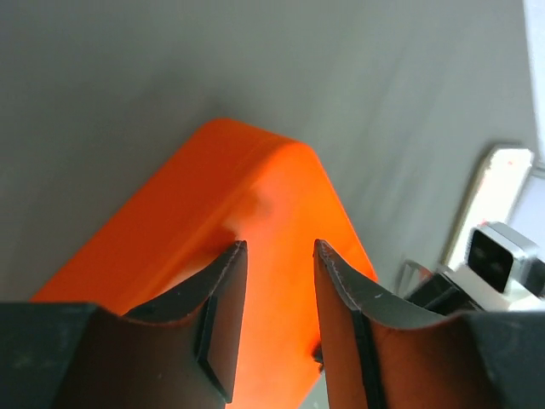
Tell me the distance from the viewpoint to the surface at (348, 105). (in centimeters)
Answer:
Its depth is about 25.9 cm.
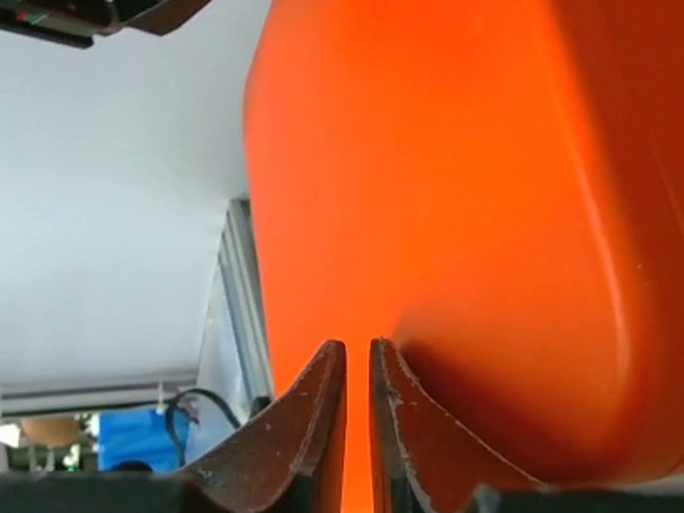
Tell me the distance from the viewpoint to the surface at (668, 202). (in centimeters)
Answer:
Its depth is about 8.8 cm.
